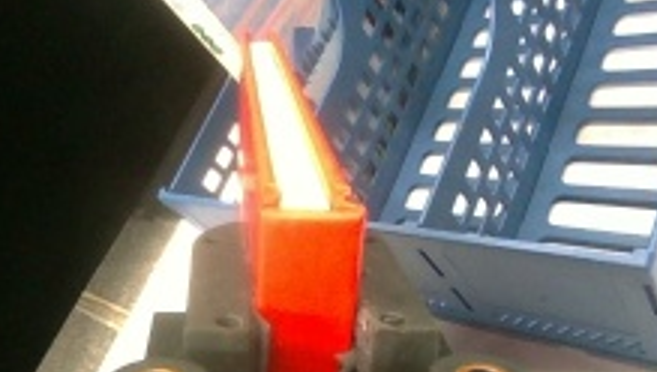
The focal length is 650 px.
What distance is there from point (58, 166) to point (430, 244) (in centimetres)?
116.9

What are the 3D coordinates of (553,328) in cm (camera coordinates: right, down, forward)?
(9.5, 6.2, 29.5)

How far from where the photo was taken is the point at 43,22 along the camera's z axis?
1204mm

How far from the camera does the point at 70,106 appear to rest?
4.193 ft

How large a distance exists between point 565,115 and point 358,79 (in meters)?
0.111

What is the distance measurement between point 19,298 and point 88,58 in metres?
0.512

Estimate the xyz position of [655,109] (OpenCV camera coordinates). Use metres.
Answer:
(0.157, -0.036, 0.352)

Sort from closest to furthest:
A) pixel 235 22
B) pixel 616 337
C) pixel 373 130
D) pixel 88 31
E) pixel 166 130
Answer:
pixel 616 337, pixel 235 22, pixel 373 130, pixel 88 31, pixel 166 130

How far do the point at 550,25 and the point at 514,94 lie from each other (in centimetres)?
5.2

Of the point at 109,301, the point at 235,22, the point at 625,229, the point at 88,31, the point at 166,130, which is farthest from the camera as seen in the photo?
the point at 166,130

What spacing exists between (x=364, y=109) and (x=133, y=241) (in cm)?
116.4

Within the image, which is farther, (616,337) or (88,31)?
(88,31)

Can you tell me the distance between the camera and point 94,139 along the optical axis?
1338 millimetres

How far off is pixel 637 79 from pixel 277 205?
1.091ft

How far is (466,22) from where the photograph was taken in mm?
453

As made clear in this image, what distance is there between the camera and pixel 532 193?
35.6cm

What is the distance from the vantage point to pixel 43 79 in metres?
1.219

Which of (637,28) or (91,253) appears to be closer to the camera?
(637,28)

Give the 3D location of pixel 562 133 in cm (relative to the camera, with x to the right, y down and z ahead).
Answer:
(12.0, -2.7, 36.8)

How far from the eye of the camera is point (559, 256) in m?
0.231

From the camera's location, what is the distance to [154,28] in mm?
1430

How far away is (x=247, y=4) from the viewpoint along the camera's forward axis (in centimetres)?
31.1

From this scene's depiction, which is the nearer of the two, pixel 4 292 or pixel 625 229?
pixel 625 229
